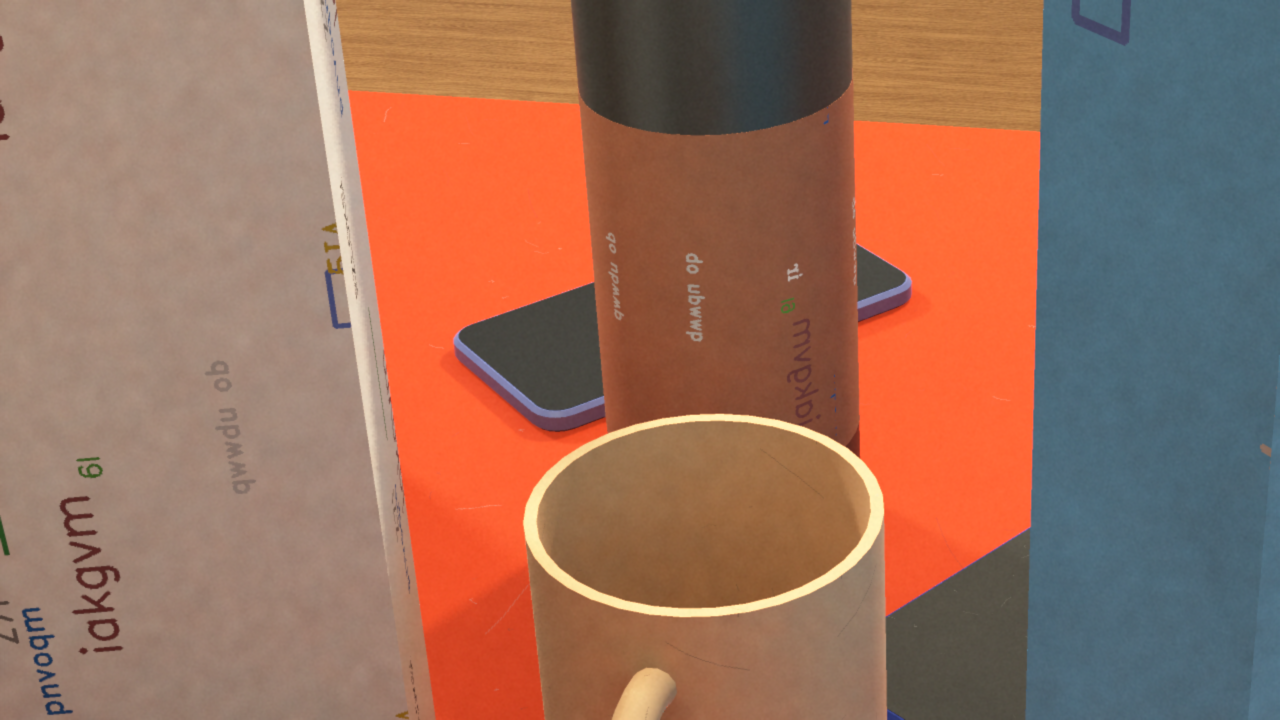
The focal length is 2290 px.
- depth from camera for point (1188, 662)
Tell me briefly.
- It's roughly 37.8 cm from the lens.
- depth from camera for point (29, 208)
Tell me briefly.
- It's roughly 47.4 cm from the lens.
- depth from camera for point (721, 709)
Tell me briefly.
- It's roughly 50.9 cm from the lens.
